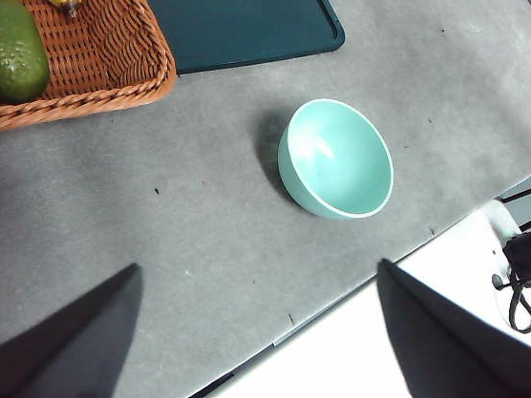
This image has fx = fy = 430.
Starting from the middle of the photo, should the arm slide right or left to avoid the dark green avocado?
Right
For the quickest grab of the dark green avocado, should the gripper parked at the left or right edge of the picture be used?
Left
